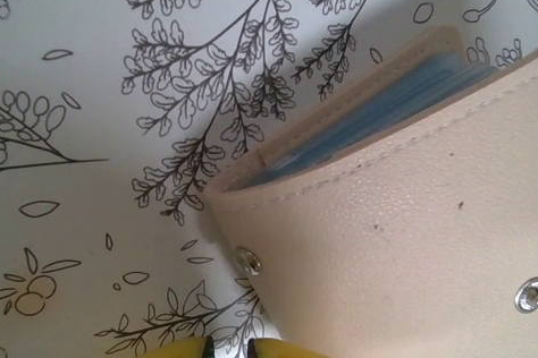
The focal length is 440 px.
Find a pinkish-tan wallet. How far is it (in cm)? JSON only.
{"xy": [417, 257], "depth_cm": 8.6}
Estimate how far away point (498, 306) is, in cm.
9.6
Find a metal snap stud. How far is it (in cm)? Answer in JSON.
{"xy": [532, 296], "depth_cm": 9.8}
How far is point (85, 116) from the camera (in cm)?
8.0
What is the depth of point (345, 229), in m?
0.082
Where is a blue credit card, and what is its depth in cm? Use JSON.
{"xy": [444, 75], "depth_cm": 9.9}
